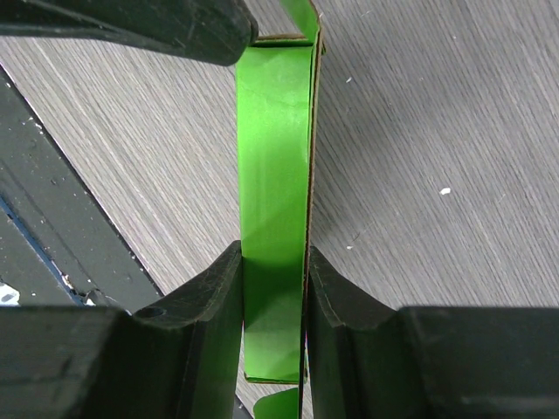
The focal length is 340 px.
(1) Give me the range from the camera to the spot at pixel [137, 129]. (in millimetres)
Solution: Approx. 203 mm
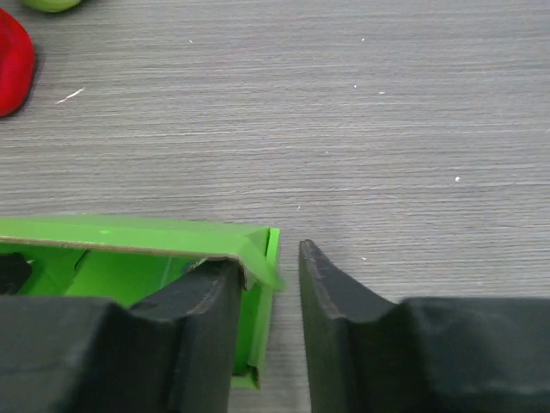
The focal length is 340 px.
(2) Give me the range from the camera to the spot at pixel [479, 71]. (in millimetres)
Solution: Approx. 277 mm
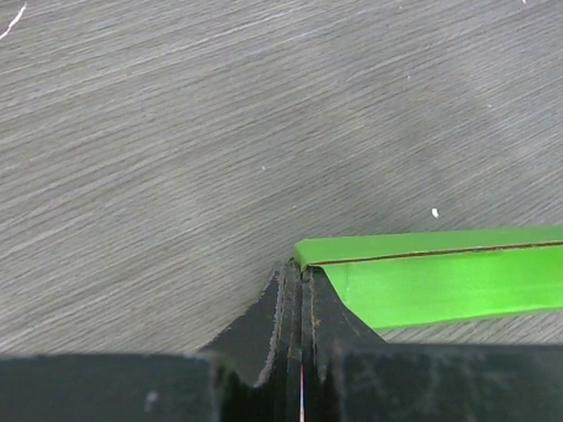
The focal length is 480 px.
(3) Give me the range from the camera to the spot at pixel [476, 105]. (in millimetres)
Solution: Approx. 281 mm
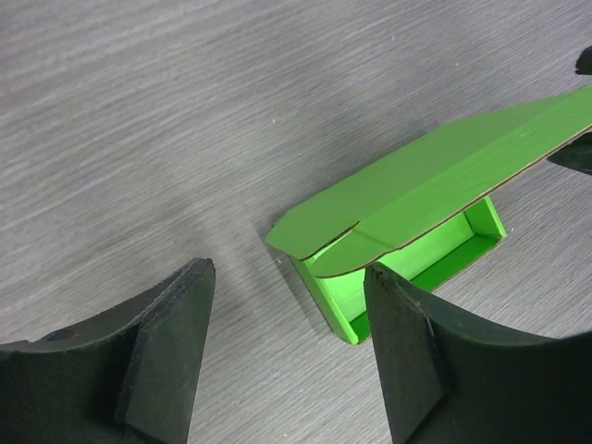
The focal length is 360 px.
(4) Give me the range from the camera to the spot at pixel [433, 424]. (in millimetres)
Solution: Approx. 79 mm
